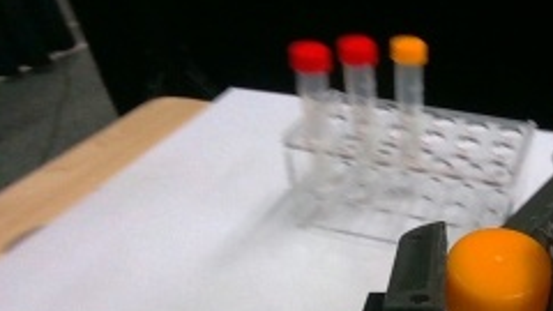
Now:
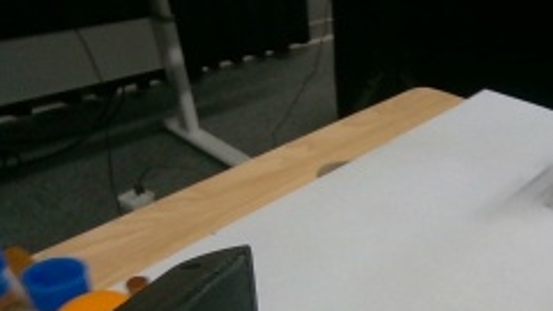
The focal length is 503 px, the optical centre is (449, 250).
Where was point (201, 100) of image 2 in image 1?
out of view
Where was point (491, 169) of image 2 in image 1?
[234, 193]
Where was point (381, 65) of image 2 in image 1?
[157, 65]
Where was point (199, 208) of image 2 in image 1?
out of view
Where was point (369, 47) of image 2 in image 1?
[135, 46]
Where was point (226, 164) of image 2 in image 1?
out of view
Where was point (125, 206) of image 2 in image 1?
out of view
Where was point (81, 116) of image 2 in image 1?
out of view
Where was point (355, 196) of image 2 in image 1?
[43, 280]
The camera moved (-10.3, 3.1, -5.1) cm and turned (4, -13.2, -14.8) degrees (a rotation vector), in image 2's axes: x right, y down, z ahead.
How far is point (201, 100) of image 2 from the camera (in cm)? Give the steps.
Same point in image 1: out of view, so can't triangulate
Estimated depth ~ 197.3 cm
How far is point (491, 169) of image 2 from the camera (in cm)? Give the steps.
Same point in image 1: (234, 193)
Lens distortion: small
Corrected for the turn = (234, 193) rotated by (-4, 13.2, 14.8) degrees = (376, 196)
Disparity in x = 376 - 491 = -115 px
Pixels from centre = 376 - 449 = -73 px
Depth = (focal length * move right - pixels from centre * move ahead) / disparity = (503 * (-10.3) - (-73) * (-5.1)) / (-115) = (-5180.9 - 372.3) / (-115) = -5553.2 / (-115) = 48.3 cm
